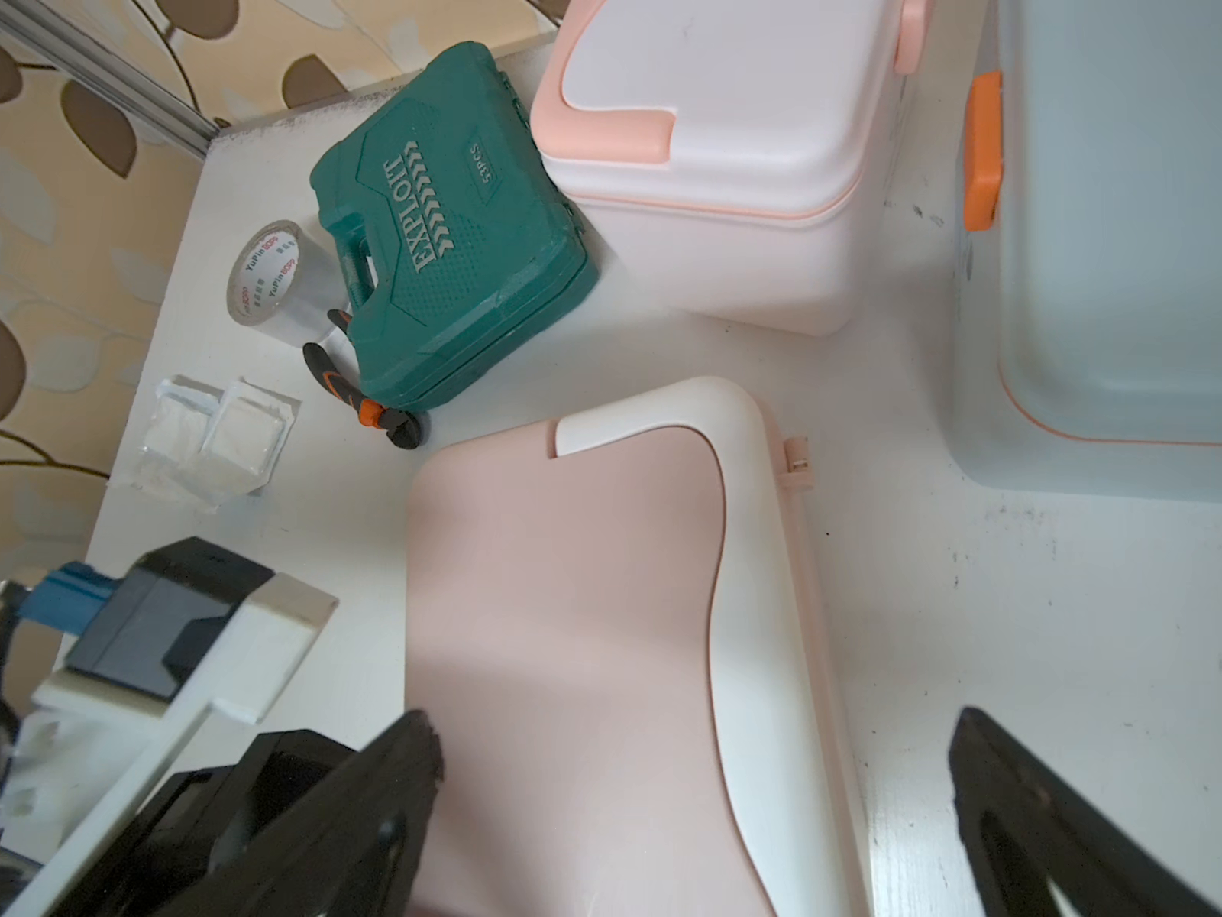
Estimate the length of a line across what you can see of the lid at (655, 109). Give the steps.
Actual span ≈ 15.2 cm
Opposite edges: (533, 109), (875, 109)
Span in the image = 875 - 533 = 342 px
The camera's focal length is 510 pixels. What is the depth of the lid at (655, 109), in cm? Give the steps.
Depth = focal length × actual span / span in the image = 510 × 15.2 / 342 = 22.7 cm
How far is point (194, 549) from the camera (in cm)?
15.0
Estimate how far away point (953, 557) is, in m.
0.285
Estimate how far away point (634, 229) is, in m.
0.252
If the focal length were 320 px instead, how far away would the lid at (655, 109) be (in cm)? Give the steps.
Depth = focal length × actual span / span in the image = 320 × 15.2 / 342 = 14.2 cm
